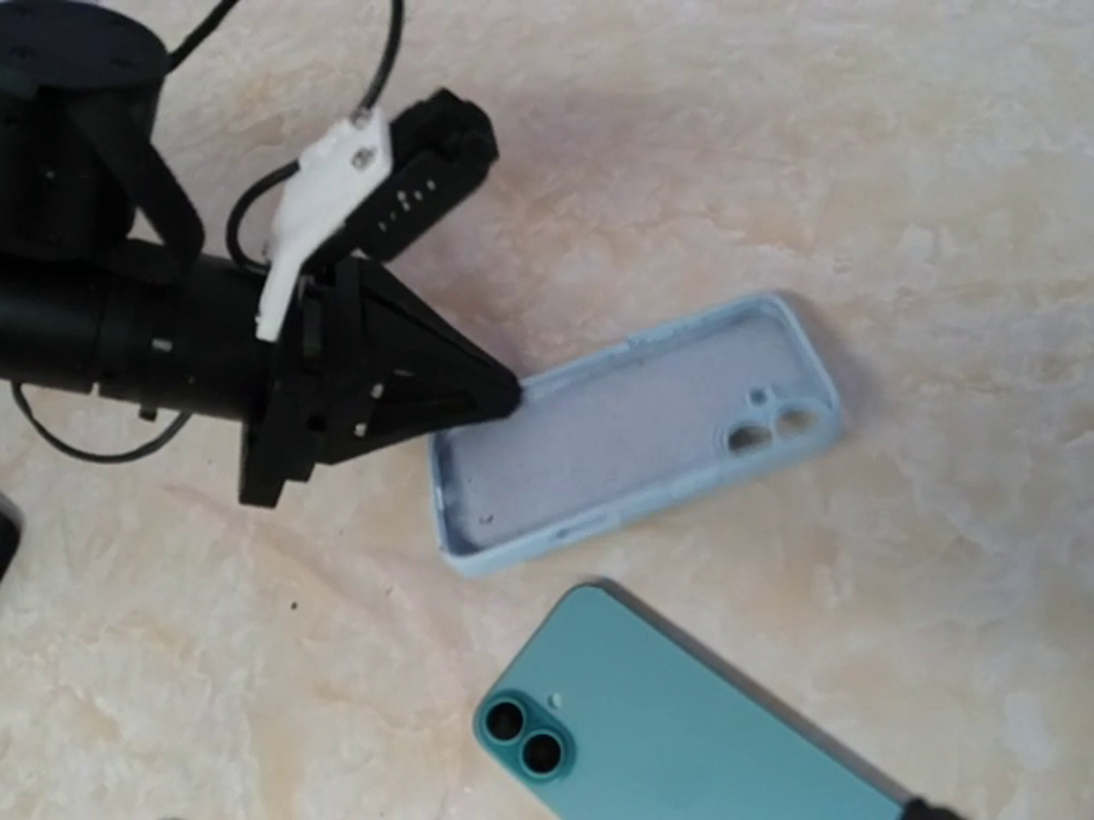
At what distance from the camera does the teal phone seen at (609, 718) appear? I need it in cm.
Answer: 28.4 centimeters
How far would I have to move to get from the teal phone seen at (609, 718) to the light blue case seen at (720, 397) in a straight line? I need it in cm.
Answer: 12.4 centimeters
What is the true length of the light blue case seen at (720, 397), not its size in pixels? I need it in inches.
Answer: 6.1 inches
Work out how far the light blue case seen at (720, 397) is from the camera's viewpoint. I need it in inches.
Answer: 12.7 inches
